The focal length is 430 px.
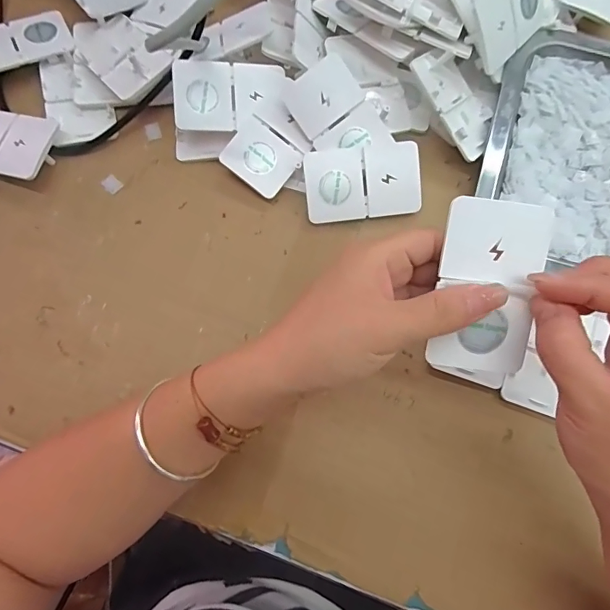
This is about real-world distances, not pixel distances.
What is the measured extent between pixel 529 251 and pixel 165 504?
24.8 cm

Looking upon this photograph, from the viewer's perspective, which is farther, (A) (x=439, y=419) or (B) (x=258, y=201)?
(B) (x=258, y=201)

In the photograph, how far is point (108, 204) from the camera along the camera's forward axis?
34.0 cm

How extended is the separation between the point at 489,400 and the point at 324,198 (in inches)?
7.40

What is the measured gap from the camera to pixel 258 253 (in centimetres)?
33.2

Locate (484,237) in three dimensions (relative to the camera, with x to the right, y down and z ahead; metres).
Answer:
(0.088, -0.033, 0.214)

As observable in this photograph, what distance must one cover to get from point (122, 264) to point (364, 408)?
0.688 ft

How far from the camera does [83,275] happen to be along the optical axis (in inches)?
12.83

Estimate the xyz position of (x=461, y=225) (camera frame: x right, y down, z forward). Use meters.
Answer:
(0.077, -0.040, 0.214)

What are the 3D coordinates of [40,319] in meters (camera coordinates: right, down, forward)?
(-0.196, 0.010, 0.320)

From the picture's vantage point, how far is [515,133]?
0.340 meters

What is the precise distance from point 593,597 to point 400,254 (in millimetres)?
252

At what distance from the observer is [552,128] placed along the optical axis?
34.3 cm

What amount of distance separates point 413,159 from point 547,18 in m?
0.180

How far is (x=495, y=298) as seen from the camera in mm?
203

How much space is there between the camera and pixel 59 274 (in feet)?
1.075

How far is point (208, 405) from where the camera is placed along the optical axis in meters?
0.223

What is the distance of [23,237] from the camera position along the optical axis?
33.3cm

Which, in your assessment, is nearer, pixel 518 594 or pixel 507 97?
pixel 518 594

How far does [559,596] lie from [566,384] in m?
0.172
